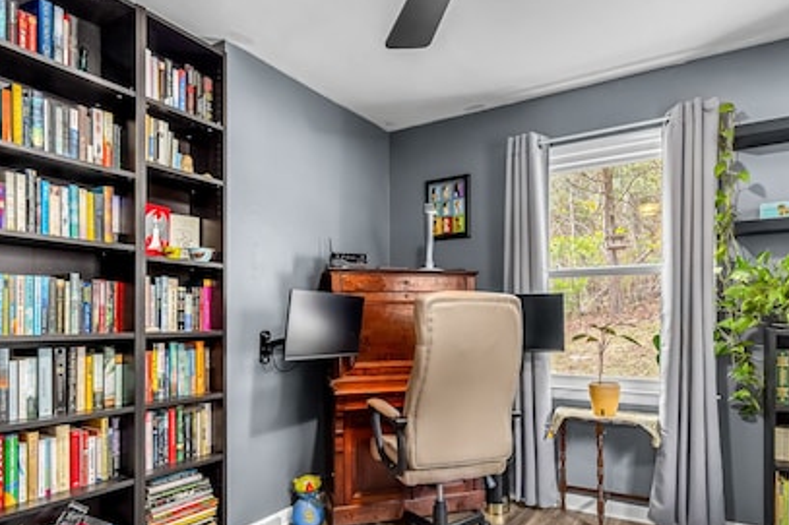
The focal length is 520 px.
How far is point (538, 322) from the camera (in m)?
3.086
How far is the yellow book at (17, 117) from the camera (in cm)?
194.7
